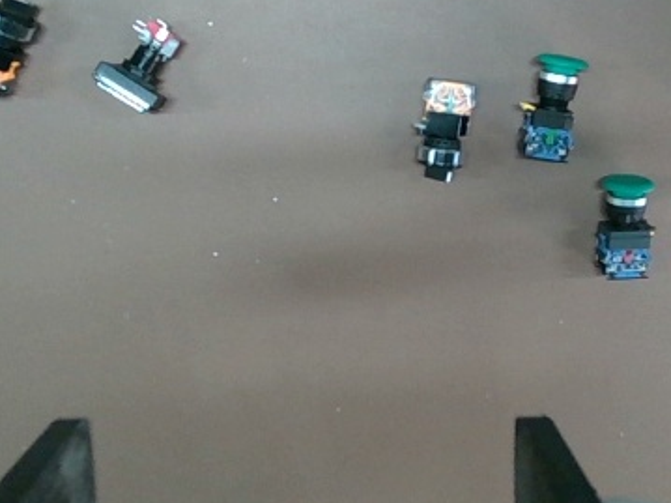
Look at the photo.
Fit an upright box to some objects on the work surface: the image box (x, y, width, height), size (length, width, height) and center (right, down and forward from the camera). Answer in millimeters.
- small bottle with green cap: [520, 54, 69, 109]; [79, 37, 27]; [162, -110, 541] mm
- small bottle with green cap: [594, 174, 60, 106]; [79, 38, 29]; [225, -20, 567] mm

